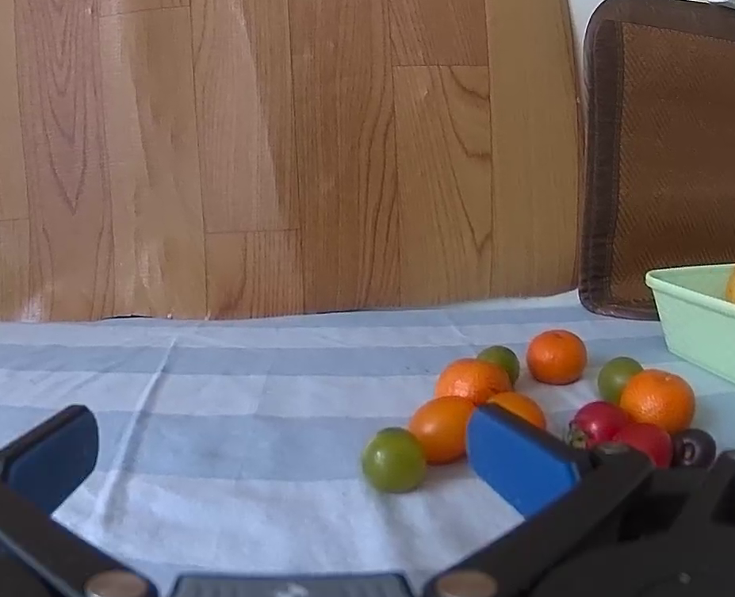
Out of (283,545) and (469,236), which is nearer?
(283,545)

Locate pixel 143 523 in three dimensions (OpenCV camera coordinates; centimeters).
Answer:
(-8.8, 9.3, 21.5)

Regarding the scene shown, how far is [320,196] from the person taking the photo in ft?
1.718

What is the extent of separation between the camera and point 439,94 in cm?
51.1

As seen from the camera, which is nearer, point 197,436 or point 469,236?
point 197,436

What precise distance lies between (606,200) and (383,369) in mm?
302

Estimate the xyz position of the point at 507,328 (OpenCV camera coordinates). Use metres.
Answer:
(0.116, 0.025, 0.478)

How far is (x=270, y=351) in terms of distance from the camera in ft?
1.379

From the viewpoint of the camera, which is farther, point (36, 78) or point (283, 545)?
point (36, 78)

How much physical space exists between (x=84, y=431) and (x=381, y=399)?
0.231 meters

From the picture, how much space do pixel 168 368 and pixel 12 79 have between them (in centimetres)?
33.9

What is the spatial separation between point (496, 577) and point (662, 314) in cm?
39.1

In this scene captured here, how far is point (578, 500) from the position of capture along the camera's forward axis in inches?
3.18

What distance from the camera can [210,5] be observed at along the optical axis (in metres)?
0.471

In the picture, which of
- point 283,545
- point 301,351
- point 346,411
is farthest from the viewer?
point 301,351

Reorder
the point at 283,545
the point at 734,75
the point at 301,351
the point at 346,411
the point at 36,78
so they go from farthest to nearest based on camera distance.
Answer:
the point at 734,75 → the point at 36,78 → the point at 301,351 → the point at 346,411 → the point at 283,545

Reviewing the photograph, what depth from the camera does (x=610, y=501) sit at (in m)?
0.080

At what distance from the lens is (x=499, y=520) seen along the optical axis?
0.225m

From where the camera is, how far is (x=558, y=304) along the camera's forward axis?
554mm

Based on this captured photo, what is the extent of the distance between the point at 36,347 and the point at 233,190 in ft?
0.725

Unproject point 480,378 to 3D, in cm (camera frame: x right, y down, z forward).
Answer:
(5.7, 4.0, 29.2)

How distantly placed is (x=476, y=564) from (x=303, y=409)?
0.265 meters

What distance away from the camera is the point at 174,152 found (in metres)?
0.503
